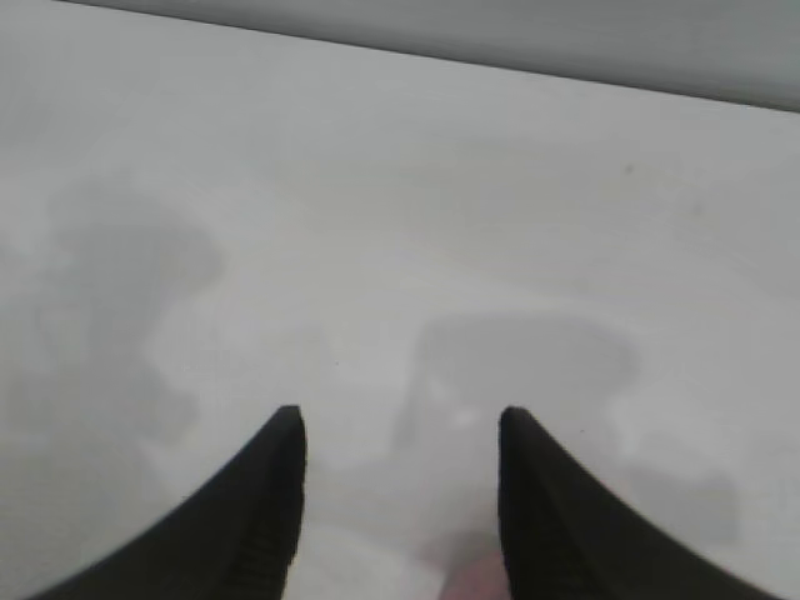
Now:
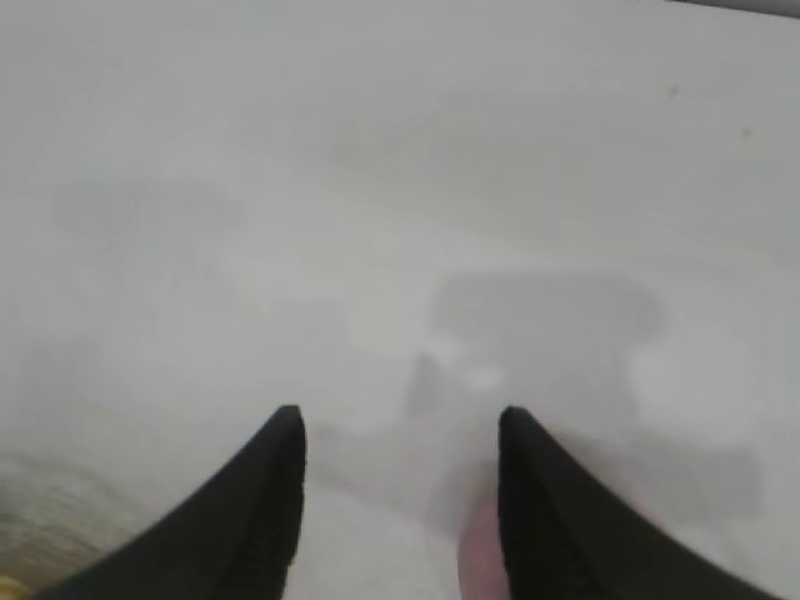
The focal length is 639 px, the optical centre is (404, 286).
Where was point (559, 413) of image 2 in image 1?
hidden
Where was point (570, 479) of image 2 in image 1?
on the gripper
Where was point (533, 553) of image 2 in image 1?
on the gripper
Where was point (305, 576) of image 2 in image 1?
out of view
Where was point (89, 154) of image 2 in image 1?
[61, 222]
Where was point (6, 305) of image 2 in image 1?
out of view
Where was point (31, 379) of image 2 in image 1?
out of view
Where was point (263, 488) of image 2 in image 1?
on the gripper
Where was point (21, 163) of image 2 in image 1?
out of view
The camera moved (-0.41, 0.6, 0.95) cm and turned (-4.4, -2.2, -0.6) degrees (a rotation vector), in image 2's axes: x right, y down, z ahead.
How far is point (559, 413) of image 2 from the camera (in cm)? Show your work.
Match in image 1: hidden, so can't triangulate
Estimated depth ~ 24.5 cm
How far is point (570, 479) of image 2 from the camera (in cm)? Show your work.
Match in image 1: it moves with the camera, so can't triangulate
Estimated depth ~ 9.3 cm
